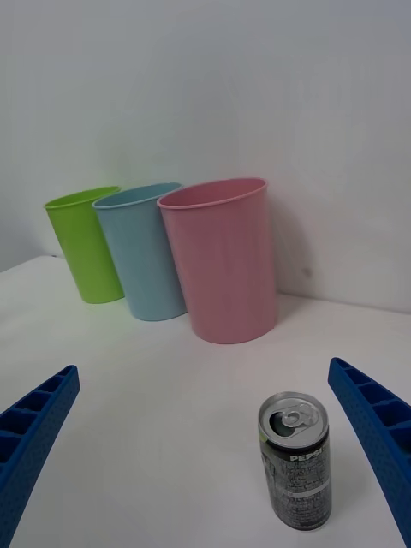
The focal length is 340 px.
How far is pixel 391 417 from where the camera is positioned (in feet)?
0.357

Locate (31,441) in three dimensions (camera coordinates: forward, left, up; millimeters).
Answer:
(96, 49, -48)

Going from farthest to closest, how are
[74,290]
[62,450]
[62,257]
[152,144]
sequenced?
[62,257], [74,290], [152,144], [62,450]

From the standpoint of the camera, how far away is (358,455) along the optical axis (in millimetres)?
320

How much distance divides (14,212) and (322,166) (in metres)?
1.052

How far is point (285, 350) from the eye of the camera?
1.574ft

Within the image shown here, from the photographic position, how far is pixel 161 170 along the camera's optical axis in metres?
0.672

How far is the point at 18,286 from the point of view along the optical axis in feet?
3.058

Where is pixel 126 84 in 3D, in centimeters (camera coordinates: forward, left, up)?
(63.2, 14.3, 36.4)

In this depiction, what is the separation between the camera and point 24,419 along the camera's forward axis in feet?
0.352

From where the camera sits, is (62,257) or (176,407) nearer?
(176,407)

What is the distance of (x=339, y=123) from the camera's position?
0.451 meters

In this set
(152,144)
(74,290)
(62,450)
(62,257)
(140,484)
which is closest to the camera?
(140,484)

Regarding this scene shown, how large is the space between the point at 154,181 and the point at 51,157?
367mm

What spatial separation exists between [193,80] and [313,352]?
46.7 centimetres

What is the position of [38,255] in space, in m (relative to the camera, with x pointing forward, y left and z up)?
(1.185, 0.576, 0.074)

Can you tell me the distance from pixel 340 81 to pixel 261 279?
10.97 inches

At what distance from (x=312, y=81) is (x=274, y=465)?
45.9 centimetres

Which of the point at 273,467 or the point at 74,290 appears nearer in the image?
the point at 273,467

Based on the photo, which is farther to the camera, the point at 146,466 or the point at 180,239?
the point at 180,239

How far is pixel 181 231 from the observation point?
1.490 feet

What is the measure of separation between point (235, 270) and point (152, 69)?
0.395 m

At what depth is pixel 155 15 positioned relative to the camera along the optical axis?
539 millimetres
